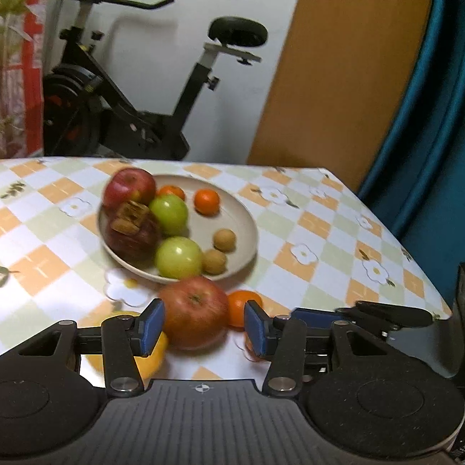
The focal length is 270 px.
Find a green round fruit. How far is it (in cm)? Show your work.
Location: (179, 255)
Endpoints: (155, 256), (202, 259)
Apparent span = sqrt((202 - 155)**2 + (259 - 256)**2) = 47 px
True span ~ 4.2 cm
Distance from the camera = focal length * true span / apparent span = 270 * 4.2 / 47 = 24.1 cm
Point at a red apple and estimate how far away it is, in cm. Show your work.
Location: (135, 184)
Endpoints: (103, 191), (155, 183)
Apparent span = sqrt((155 - 103)**2 + (191 - 183)**2) = 53 px
True span ~ 5.7 cm
Distance from the camera = focal length * true span / apparent span = 270 * 5.7 / 53 = 29.0 cm
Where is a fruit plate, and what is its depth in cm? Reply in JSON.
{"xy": [235, 217], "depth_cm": 33.7}
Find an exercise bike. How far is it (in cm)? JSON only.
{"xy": [78, 121], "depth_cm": 91.9}
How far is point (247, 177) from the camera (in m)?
0.45
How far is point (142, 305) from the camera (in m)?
0.23
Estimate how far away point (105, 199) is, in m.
0.27
